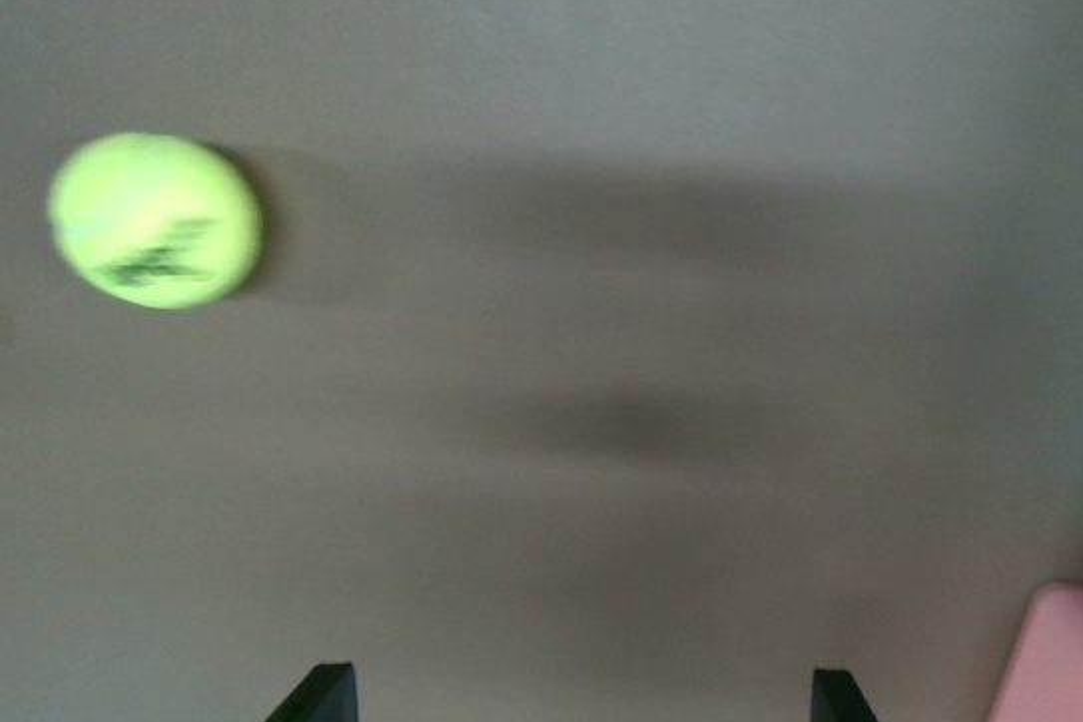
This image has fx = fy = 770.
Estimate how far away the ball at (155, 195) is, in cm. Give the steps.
Physical span ~ 6.7 cm
Edges: (148, 305), (160, 136)
Span in pixels = sqrt((160 - 148)**2 + (305 - 136)**2) = 169 px
Distance from the camera = focal length * physical span / span in pixels = 770 * 6.7 / 169 = 30.5 cm
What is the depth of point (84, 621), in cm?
41.8
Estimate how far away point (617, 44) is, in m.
0.31
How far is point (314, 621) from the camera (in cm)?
41.6
